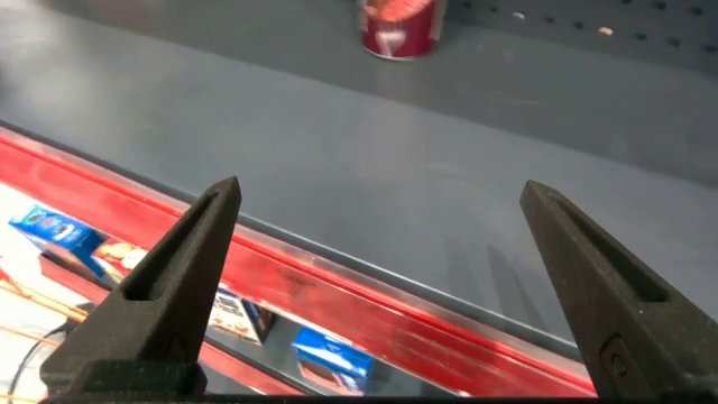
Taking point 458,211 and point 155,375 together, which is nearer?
point 155,375

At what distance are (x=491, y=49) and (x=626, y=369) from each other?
10.96 inches

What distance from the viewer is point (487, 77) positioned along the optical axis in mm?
271

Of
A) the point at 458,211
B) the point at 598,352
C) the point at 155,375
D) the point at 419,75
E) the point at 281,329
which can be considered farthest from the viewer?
the point at 281,329

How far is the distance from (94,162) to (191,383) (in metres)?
0.204

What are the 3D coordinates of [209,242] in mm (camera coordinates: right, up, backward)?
(-38, -11, -96)

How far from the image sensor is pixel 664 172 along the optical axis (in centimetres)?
20.9

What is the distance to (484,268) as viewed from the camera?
165mm

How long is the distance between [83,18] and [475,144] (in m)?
0.378

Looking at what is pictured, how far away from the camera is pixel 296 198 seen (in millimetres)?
192

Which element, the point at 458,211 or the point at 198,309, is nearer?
the point at 198,309

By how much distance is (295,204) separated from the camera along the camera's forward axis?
0.618 ft

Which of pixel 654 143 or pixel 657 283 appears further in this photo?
pixel 654 143

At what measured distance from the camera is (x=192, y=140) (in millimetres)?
223

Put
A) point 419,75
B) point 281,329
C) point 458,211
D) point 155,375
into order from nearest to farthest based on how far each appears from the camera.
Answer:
point 155,375, point 458,211, point 419,75, point 281,329

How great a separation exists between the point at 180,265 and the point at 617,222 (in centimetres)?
20.2

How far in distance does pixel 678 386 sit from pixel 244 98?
0.820ft

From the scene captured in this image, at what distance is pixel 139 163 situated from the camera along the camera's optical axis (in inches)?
8.34

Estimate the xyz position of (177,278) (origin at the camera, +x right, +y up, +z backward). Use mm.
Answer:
(-39, -17, -80)

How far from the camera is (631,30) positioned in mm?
302

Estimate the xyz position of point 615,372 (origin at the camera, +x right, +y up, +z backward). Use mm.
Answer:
(56, -37, -80)

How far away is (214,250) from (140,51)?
280mm

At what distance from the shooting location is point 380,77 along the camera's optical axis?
27.1 centimetres
